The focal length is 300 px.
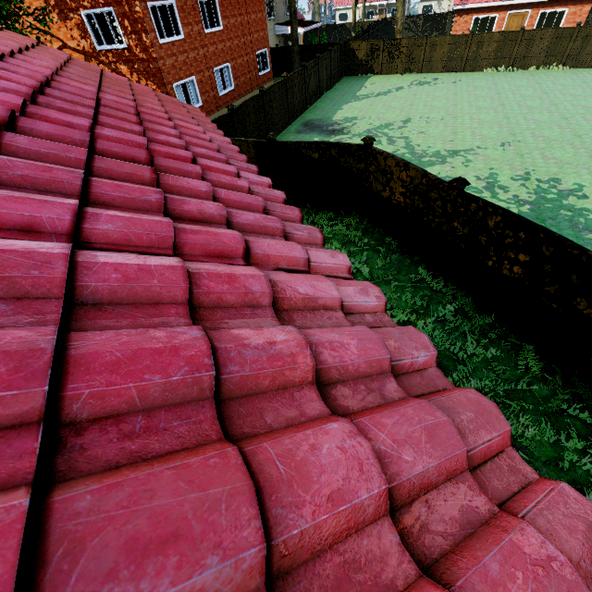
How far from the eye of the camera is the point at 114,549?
64cm

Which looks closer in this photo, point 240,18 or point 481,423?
point 481,423

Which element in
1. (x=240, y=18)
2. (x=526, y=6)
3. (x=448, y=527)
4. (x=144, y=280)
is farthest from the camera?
(x=526, y=6)

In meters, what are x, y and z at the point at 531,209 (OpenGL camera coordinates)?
(7.81, 2.87, -9.82)

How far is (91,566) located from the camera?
2.00ft

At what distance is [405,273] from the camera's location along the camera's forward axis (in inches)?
317

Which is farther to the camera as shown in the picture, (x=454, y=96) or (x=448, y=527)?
(x=454, y=96)

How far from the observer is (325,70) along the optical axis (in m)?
22.2

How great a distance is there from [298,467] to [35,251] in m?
1.34

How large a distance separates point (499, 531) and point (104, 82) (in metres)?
7.24

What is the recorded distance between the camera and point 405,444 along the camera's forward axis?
1.21m

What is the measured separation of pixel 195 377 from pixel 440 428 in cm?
110

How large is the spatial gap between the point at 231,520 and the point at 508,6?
39581mm

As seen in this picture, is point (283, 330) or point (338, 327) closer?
point (283, 330)

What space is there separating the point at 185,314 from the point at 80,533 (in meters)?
0.89

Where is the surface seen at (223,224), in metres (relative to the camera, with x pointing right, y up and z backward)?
(-0.59, 0.59, -2.42)

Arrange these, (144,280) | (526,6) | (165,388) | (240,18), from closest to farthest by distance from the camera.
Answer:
(165,388) < (144,280) < (240,18) < (526,6)

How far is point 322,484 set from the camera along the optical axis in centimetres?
94

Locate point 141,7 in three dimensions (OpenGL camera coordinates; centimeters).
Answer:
(-677, 1266, -1301)

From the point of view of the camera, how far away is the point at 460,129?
1516cm

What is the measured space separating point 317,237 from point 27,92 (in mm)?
3198

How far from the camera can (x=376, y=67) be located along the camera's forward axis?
84.6ft

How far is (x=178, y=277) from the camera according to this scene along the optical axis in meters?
1.49
